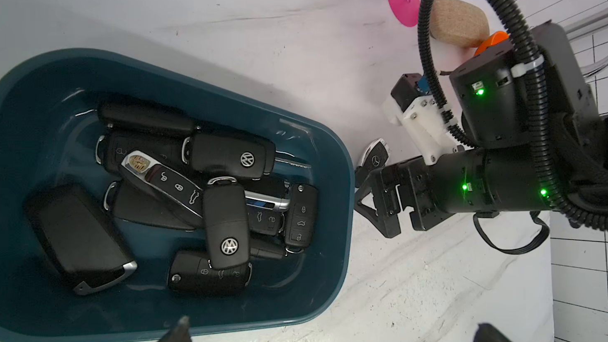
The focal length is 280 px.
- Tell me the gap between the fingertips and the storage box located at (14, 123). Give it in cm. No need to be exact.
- approximately 20cm
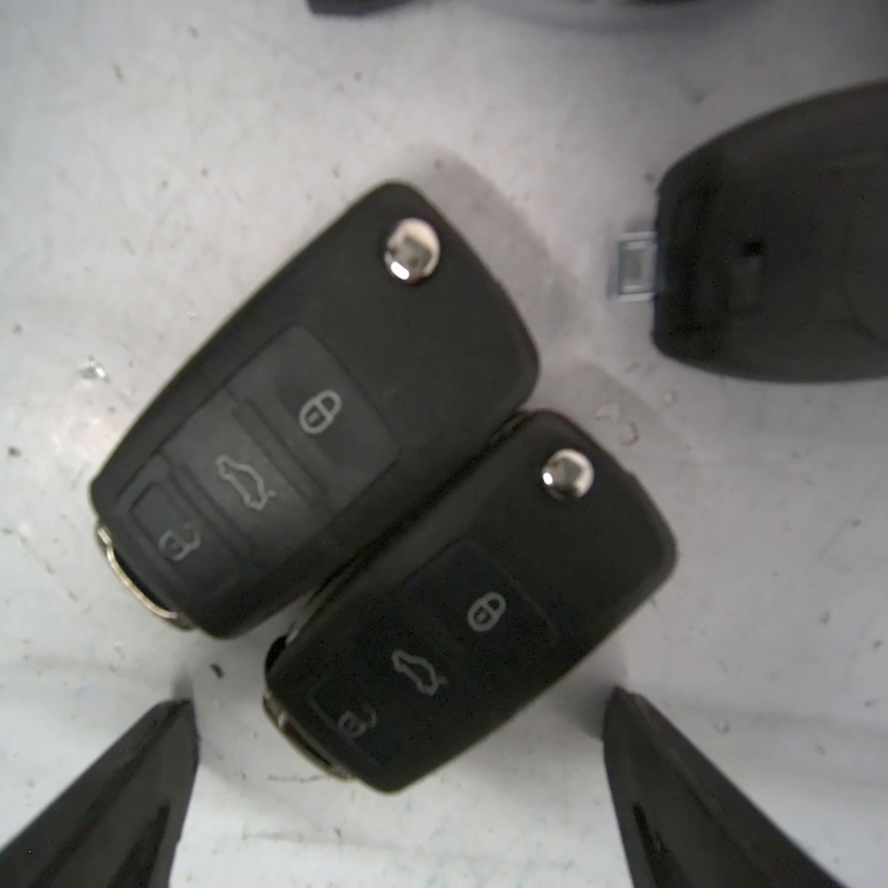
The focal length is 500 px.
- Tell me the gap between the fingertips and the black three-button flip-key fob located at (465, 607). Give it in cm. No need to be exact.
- approximately 4cm
